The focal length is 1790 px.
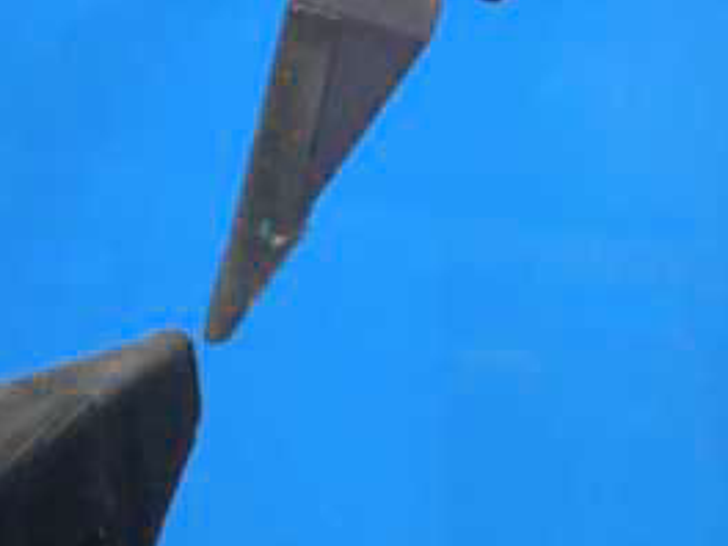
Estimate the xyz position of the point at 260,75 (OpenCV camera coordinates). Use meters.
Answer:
(-0.037, -0.071, 0.650)

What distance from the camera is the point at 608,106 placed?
2.151ft

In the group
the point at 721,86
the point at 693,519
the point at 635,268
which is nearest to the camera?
the point at 693,519

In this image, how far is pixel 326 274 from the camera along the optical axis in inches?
22.58

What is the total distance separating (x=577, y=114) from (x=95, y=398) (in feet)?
1.746

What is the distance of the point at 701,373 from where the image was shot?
0.559 metres

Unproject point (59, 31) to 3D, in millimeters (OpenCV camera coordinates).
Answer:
(-109, -86, 653)

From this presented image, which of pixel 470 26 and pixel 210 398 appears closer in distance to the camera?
pixel 210 398

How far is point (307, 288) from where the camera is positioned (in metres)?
0.567

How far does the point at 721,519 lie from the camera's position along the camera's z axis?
1.688 feet

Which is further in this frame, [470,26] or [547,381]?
[470,26]

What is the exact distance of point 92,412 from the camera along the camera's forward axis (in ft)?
0.424

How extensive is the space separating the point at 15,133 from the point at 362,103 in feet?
1.143

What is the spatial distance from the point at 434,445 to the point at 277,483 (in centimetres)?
4.9

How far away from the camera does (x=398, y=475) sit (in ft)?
1.682

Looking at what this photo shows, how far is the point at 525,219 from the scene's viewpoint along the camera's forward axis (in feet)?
1.983

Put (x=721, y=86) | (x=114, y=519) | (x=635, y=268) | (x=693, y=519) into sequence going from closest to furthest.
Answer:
1. (x=114, y=519)
2. (x=693, y=519)
3. (x=635, y=268)
4. (x=721, y=86)

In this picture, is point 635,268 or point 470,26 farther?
point 470,26

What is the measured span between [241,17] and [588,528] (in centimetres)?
26.1

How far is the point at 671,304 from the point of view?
580mm

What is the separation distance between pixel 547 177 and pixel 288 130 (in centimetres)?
34.8

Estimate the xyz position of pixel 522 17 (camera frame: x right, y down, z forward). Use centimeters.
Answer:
(6.1, -9.9, 69.1)

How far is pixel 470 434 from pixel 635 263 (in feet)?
0.333
